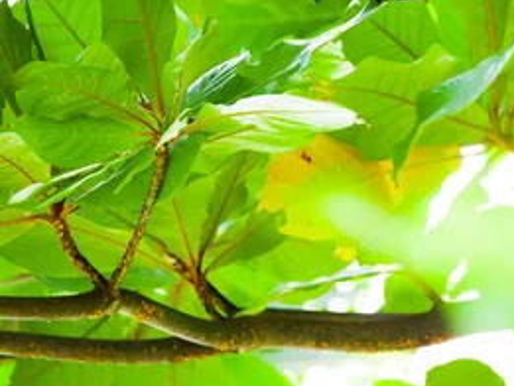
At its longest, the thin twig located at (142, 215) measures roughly eighteen centimetres.
